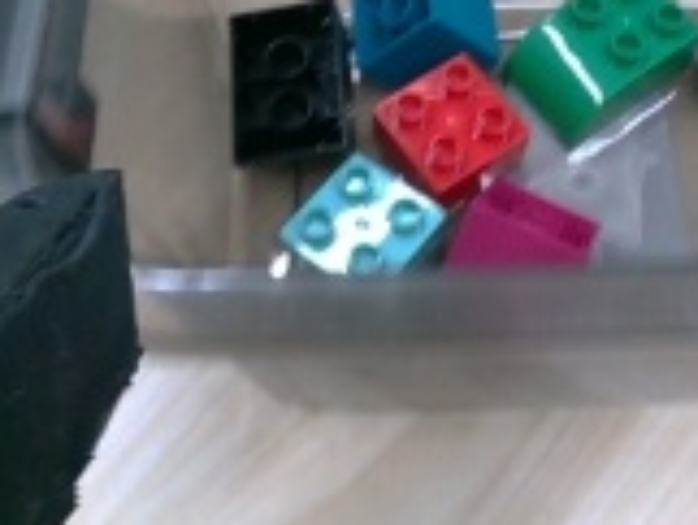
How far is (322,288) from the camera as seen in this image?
5.01 inches

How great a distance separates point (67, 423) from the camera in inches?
3.30

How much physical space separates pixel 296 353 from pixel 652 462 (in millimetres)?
149

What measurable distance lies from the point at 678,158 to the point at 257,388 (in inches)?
5.42

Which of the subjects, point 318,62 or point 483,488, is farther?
point 318,62

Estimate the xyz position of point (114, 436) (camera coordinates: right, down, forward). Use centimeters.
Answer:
(-6.1, 4.5, 25.5)

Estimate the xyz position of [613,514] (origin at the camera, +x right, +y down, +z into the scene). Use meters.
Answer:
(0.067, 0.063, 0.240)

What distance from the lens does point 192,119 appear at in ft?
0.762

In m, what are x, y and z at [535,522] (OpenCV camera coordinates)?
(0.047, 0.065, 0.240)

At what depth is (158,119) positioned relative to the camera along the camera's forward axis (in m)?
0.203

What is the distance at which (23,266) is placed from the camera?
79 mm

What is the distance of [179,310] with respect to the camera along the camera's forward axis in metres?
0.128

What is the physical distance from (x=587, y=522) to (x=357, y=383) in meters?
0.067

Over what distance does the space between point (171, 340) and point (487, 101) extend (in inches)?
6.06

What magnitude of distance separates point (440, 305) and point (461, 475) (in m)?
0.130

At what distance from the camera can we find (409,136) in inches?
10.09

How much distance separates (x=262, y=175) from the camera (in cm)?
27.7

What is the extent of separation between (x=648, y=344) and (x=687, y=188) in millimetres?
158

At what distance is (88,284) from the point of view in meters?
0.087
